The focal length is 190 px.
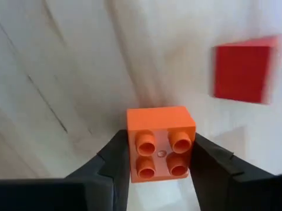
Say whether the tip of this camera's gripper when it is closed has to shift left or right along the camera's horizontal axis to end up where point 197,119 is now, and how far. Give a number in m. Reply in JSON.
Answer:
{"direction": "right", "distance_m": 0.027}

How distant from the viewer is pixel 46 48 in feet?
0.30

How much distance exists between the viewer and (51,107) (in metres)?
0.11

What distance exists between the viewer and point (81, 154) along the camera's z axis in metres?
0.12

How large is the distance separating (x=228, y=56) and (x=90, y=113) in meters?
0.09

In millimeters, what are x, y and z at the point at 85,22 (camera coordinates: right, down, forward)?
(-27, -40, 91)

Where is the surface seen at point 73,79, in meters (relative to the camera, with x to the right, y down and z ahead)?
(-0.036, -0.014, 0.102)

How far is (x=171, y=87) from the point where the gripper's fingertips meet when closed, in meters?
0.03

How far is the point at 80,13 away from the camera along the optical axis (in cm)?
8.9

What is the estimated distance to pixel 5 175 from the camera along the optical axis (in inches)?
4.64

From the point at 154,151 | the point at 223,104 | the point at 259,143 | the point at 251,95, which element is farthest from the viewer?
the point at 259,143

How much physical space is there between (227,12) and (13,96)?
123 millimetres

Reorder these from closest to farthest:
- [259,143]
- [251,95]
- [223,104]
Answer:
[251,95] < [223,104] < [259,143]

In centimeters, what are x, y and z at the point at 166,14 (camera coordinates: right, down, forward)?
(1.3, -4.6, 9.7)

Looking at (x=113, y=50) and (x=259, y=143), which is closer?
(x=113, y=50)

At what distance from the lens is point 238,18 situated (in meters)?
0.10

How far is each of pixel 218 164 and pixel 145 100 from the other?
6.0 cm

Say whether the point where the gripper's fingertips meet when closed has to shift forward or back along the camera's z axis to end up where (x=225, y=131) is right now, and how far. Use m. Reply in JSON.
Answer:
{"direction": "forward", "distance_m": 0.029}

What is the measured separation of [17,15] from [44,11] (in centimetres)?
1.2

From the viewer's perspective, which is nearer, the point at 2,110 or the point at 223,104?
the point at 2,110

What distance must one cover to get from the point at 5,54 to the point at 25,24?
0.69 inches

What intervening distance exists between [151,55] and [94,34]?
0.03m

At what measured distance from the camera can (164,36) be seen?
101mm

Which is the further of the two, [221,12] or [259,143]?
[259,143]

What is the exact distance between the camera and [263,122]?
0.14 meters

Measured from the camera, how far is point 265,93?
0.338 feet

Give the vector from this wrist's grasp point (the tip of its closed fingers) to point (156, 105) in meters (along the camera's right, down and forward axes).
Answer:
(-0.002, -0.019, 0.009)
